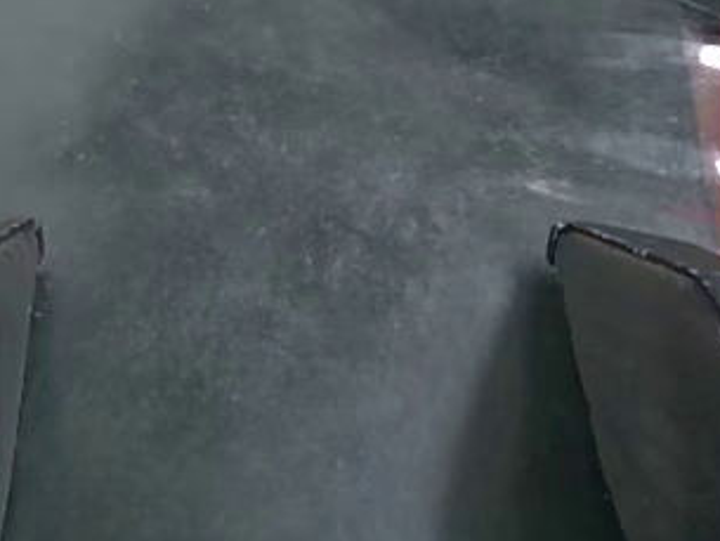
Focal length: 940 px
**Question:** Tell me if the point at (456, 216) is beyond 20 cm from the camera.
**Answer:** No.

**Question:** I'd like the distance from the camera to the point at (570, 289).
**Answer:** Approx. 10.9 cm.

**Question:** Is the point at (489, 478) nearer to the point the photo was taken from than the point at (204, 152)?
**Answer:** Yes.

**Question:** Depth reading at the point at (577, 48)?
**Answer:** Approx. 13.9 cm.

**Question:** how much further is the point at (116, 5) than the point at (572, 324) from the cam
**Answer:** Approx. 2.9 cm.

